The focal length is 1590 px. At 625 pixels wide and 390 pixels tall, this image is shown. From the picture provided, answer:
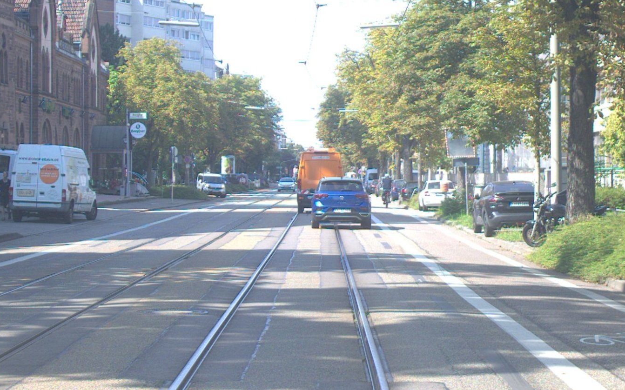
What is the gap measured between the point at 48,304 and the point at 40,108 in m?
61.1

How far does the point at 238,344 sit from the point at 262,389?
2959mm

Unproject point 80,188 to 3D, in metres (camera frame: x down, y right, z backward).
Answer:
(-0.23, -7.67, -52.66)

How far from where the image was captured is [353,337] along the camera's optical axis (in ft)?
49.0

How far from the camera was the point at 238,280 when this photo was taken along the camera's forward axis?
2292 centimetres

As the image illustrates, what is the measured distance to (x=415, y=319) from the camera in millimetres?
16847

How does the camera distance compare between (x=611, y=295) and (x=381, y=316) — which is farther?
(x=611, y=295)

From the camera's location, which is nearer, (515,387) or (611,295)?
(515,387)

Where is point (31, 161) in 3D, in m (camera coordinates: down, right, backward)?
(-1.08, -9.31, -52.78)

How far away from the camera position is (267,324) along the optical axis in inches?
639

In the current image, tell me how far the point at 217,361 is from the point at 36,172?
40.7 m

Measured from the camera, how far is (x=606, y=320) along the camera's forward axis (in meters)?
17.1

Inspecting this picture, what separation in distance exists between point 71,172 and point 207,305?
35.1 metres

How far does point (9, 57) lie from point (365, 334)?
190ft

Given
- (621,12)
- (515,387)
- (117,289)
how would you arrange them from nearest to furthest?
(515,387)
(117,289)
(621,12)

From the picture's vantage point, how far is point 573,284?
76.3 ft

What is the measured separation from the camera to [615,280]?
81.1 feet

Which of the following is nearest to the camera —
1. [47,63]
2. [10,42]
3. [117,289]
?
[117,289]

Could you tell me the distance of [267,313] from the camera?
57.1ft

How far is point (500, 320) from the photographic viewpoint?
1693cm

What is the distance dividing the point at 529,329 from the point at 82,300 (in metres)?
5.91

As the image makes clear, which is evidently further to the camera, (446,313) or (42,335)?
(446,313)

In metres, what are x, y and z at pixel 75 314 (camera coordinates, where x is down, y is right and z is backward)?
(1.27, -2.54, -17.05)
